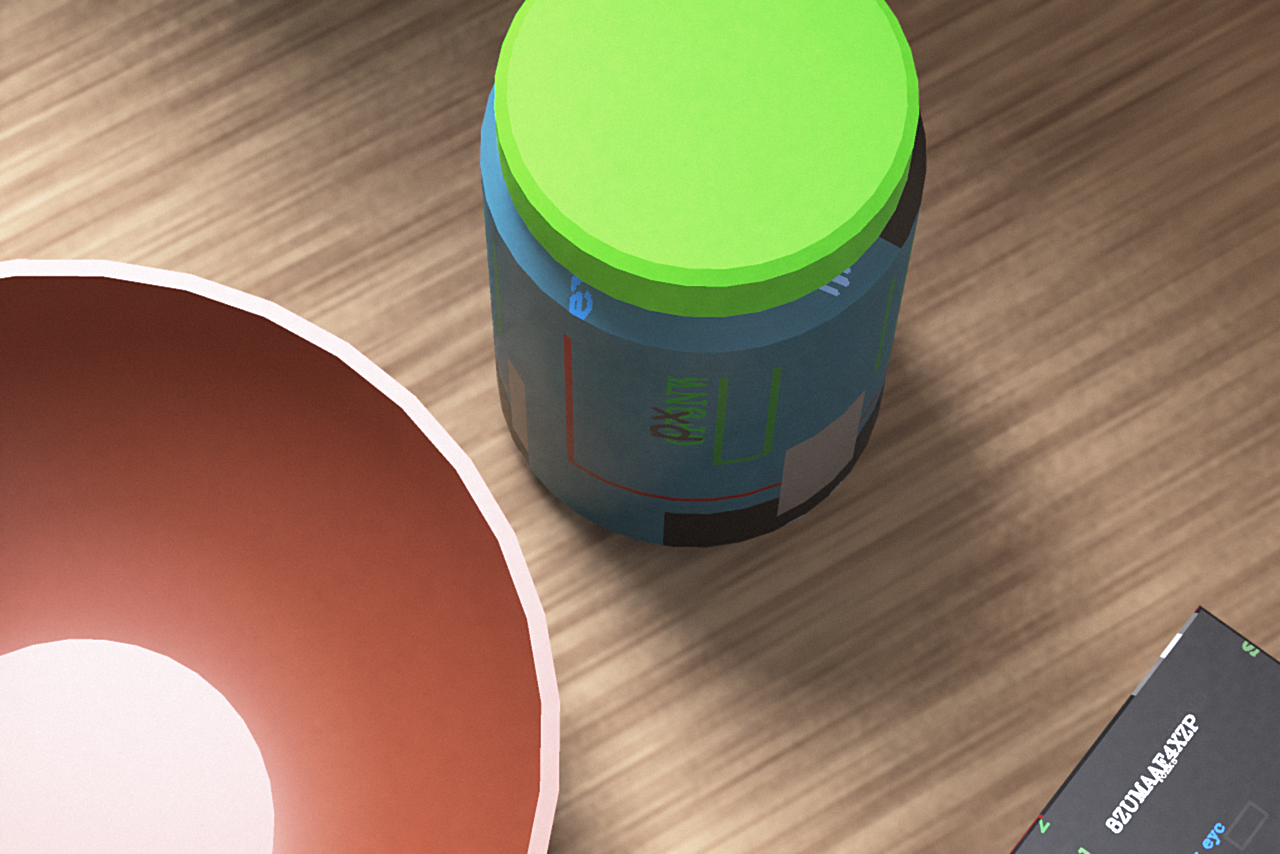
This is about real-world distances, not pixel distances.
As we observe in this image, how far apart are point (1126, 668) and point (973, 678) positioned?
1.10 inches

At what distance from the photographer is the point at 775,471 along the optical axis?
548mm

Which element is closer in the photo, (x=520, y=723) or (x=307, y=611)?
(x=520, y=723)

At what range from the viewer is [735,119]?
489 mm

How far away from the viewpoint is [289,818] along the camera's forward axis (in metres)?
0.555

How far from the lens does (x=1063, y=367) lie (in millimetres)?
596

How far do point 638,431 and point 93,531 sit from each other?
10.8 cm

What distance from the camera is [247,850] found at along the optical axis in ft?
1.815

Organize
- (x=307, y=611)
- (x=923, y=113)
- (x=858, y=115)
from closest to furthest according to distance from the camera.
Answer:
(x=858, y=115) < (x=307, y=611) < (x=923, y=113)

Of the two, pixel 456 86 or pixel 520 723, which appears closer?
pixel 520 723

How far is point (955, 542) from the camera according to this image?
58.2cm

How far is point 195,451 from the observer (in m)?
0.562

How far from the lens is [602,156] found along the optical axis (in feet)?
1.596

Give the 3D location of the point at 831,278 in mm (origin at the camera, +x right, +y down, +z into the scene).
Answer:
(30, -23, 492)

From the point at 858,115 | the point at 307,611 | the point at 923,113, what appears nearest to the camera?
the point at 858,115

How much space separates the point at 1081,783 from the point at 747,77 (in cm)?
13.1

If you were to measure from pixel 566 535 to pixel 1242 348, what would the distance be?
0.134 meters

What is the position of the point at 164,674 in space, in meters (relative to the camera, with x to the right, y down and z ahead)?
(-0.085, 0.044, 0.566)

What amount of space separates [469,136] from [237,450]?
3.56 inches

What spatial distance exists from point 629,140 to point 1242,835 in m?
0.155

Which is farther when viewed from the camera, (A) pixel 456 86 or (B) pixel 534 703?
(A) pixel 456 86

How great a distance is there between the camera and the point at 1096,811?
1.715 feet

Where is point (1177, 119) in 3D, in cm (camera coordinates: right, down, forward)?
(10.5, -6.0, 61.7)
